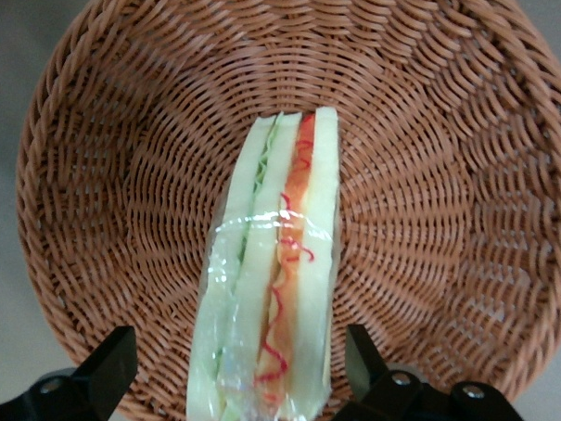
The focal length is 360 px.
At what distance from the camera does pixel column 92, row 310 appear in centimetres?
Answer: 22.0
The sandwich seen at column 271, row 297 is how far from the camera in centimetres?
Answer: 13.6
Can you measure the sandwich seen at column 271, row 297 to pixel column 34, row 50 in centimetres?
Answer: 23.7
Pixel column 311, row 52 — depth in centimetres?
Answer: 20.4
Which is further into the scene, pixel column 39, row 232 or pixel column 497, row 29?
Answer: pixel column 39, row 232
